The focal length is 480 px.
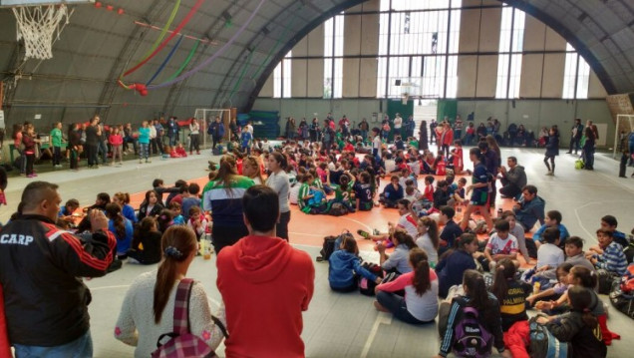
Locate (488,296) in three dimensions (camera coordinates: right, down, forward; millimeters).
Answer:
(1590, 1087, 4426)

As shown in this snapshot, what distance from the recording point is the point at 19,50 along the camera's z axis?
16.1 meters

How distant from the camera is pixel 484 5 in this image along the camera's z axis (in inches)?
1199

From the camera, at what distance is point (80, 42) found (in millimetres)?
18312

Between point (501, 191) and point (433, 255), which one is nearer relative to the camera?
point (433, 255)

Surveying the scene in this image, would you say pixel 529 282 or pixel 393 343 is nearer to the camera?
pixel 393 343

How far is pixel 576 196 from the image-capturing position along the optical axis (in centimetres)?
1322

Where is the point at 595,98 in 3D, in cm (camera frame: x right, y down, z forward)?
(1717, -498, 2950)

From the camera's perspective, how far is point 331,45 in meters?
33.6

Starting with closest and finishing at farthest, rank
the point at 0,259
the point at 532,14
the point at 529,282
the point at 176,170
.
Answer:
the point at 0,259, the point at 529,282, the point at 176,170, the point at 532,14

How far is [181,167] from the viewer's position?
18.9m

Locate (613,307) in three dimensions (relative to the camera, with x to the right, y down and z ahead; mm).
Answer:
(3792, 1644, 6121)

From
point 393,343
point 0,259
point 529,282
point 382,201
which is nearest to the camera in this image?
point 0,259

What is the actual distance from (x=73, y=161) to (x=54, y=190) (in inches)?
612

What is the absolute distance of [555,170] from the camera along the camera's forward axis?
18.7 meters

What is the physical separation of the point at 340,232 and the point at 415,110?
28.9m

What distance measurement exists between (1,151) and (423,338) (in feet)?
54.3

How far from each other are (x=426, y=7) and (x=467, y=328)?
30.6 metres

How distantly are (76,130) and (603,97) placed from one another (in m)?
29.1

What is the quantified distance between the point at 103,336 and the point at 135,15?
57.5 feet

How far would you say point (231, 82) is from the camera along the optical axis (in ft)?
104

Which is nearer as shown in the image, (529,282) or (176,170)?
(529,282)

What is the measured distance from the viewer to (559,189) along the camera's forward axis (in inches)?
561
